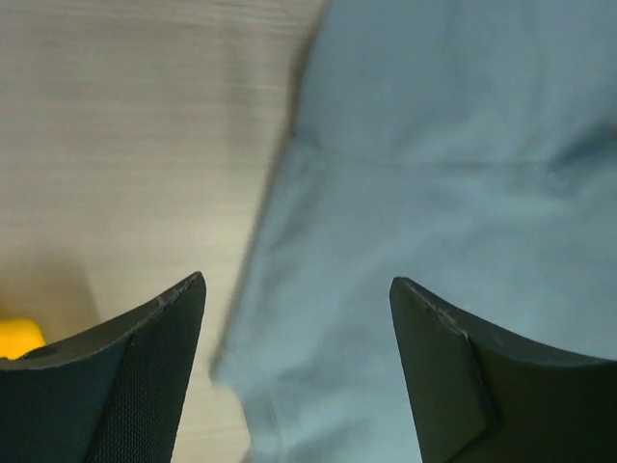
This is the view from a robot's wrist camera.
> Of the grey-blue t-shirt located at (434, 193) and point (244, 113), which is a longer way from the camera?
The grey-blue t-shirt located at (434, 193), by depth.
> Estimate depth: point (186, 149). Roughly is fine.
Its depth is about 209 millimetres.
